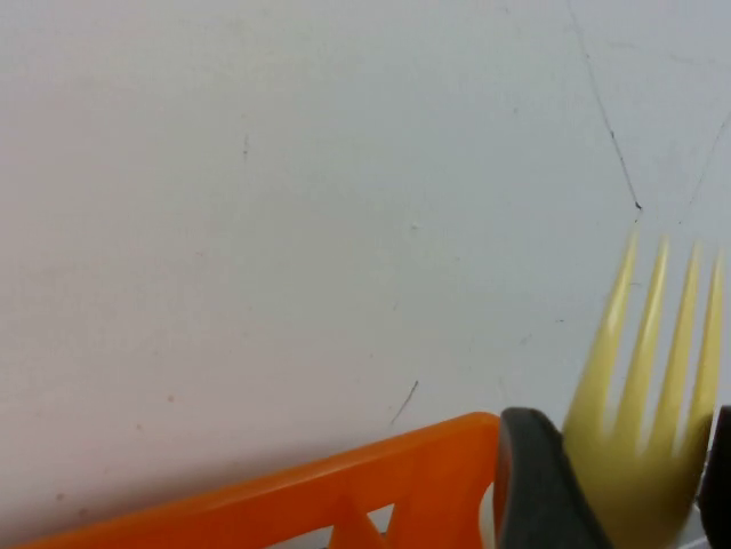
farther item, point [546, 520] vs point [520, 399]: point [520, 399]
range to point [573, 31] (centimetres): 29.8
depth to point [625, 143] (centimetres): 33.8
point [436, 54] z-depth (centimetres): 27.5
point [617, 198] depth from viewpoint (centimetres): 35.0
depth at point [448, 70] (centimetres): 28.1
